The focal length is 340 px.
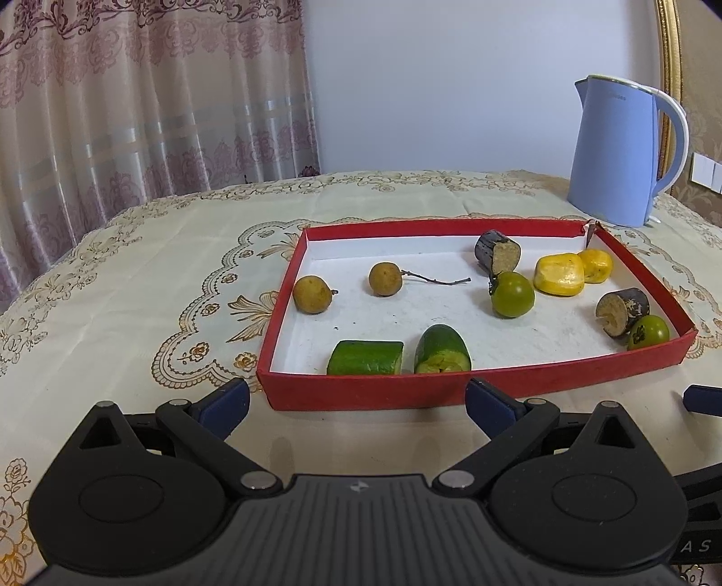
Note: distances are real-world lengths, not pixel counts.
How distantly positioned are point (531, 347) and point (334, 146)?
1.254 metres

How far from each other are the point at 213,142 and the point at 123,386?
2.946 ft

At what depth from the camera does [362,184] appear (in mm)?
532

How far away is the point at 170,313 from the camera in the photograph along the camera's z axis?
28.0 cm

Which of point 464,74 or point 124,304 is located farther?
point 464,74

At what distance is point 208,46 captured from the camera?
2.327 ft

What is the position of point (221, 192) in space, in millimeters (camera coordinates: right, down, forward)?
(-267, -210, 599)

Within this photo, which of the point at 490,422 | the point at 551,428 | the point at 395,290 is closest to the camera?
the point at 551,428

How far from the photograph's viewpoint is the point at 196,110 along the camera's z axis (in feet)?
2.576

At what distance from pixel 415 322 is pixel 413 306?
20mm

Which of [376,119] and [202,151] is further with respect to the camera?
[376,119]

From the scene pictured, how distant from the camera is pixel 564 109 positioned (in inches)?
33.11

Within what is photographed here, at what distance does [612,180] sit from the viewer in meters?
0.383

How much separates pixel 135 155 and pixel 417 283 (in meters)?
0.822

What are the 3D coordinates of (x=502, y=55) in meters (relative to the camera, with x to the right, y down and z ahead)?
(0.472, -0.804, 0.821)

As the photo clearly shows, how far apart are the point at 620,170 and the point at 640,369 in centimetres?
37.1

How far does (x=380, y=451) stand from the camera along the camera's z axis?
6.49 inches

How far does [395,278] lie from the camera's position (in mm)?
263

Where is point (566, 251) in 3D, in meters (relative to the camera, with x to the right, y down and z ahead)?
(0.229, -0.054, 0.321)

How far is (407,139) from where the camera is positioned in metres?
1.142

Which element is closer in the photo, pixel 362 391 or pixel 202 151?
pixel 362 391

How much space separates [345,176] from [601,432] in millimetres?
593

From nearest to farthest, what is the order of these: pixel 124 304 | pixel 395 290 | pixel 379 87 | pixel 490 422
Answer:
pixel 490 422 < pixel 395 290 < pixel 124 304 < pixel 379 87
